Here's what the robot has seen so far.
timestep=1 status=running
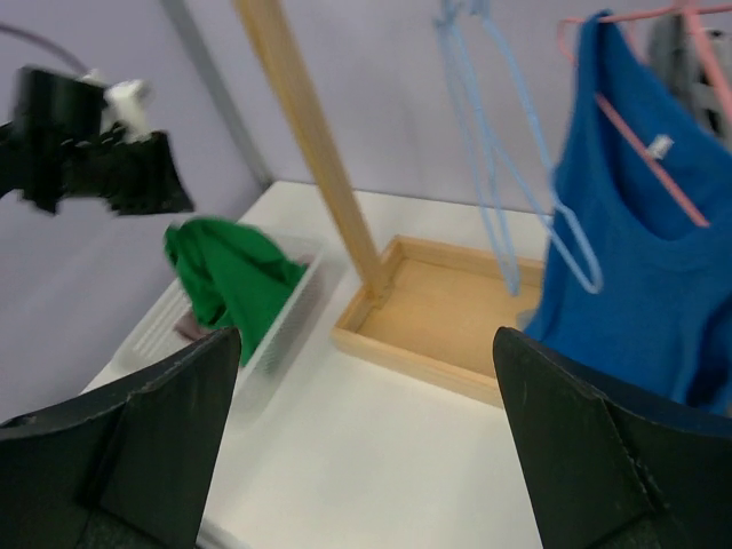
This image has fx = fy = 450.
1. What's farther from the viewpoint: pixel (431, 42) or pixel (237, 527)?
pixel (431, 42)
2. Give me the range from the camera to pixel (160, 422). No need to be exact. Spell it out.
ninety-four millimetres
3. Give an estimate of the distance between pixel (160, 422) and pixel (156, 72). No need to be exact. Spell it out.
nine hundred sixty-five millimetres
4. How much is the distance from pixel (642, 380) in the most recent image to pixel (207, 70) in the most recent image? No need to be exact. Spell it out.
nine hundred seventy-three millimetres
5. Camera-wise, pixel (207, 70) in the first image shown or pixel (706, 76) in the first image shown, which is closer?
pixel (706, 76) in the first image shown
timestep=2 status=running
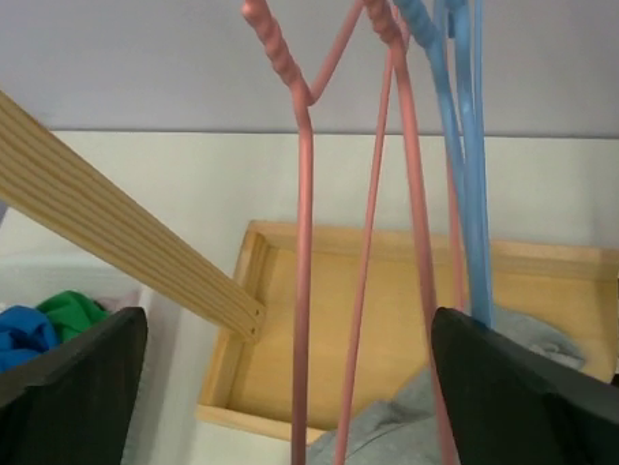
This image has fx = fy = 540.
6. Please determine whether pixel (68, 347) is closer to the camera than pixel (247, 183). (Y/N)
Y
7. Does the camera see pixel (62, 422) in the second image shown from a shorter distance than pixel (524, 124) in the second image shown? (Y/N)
Y
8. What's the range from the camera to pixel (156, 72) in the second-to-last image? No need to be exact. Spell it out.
eight hundred sixty-nine millimetres
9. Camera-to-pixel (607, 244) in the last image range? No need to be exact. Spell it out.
five hundred eighty millimetres
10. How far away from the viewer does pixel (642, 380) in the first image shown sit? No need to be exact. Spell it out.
four hundred fifty-nine millimetres
